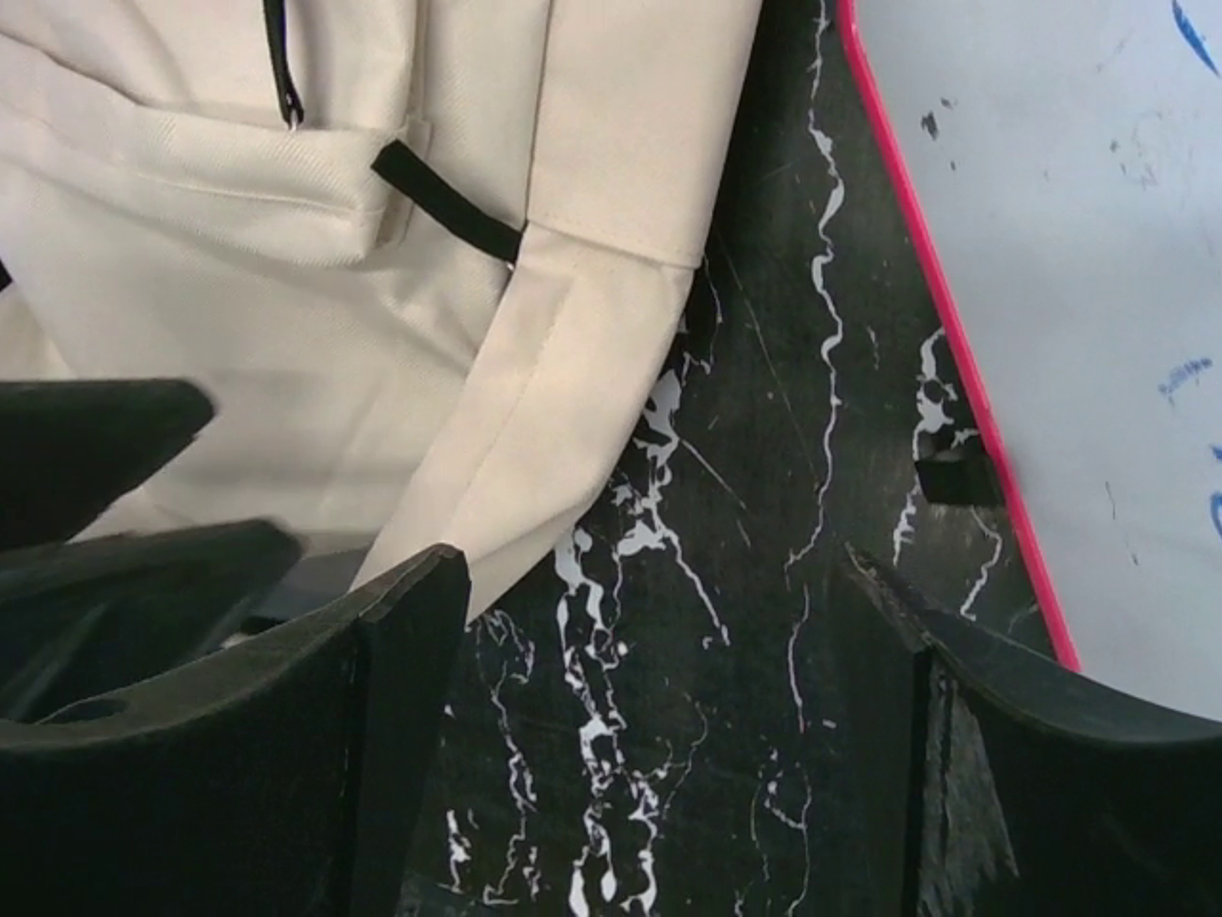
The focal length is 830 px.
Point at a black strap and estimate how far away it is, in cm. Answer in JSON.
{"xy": [411, 176], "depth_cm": 20.4}
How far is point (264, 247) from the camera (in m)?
0.222
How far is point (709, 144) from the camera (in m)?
0.209
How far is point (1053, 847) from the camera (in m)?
0.061
